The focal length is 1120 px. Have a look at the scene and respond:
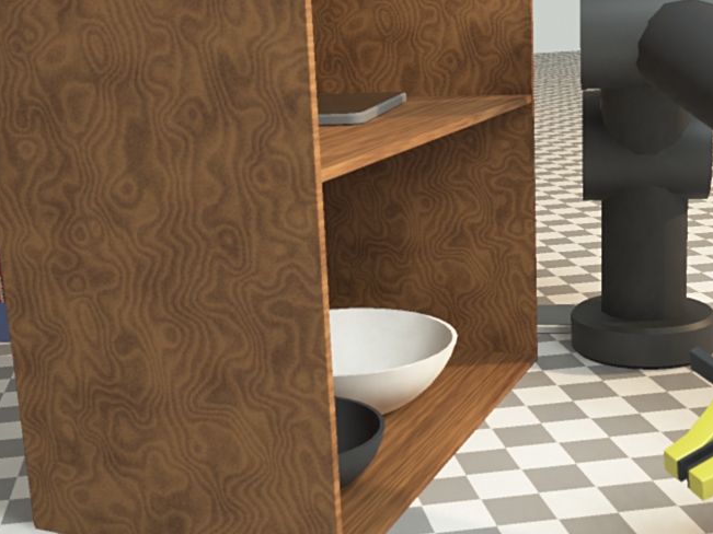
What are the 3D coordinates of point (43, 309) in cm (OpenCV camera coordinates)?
(-17.9, 2.4, 63.4)

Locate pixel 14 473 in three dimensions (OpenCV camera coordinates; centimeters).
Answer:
(-23.5, 14.2, 76.2)

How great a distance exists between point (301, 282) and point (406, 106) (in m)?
0.320

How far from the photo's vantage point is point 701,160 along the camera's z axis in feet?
2.857

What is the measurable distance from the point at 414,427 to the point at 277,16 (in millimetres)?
360

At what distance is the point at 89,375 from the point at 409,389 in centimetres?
24.3

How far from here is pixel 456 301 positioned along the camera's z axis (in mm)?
955

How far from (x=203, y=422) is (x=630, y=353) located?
42.6 cm

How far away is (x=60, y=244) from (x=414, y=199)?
0.397 m

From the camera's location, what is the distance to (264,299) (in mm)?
571

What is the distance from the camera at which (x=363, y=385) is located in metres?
0.760

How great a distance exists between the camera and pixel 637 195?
0.897m

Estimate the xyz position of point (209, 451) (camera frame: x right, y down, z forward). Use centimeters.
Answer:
(-8.0, 10.1, 60.9)

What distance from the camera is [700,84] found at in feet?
2.373

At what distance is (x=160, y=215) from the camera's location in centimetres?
58.5

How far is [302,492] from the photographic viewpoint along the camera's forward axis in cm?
59.0

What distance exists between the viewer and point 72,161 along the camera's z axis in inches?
23.65

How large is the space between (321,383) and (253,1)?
0.632 feet
